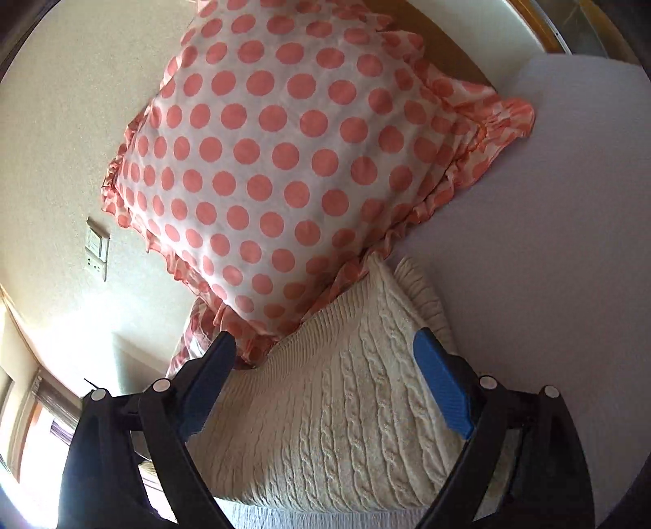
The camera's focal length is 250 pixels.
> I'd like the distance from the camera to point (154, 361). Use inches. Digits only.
27.5
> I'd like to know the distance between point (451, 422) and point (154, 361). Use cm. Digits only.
95.2
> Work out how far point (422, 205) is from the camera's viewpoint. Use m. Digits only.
0.263
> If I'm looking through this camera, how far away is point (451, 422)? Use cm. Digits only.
6.8
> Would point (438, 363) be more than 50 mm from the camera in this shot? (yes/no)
yes
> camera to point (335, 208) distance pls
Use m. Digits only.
0.262
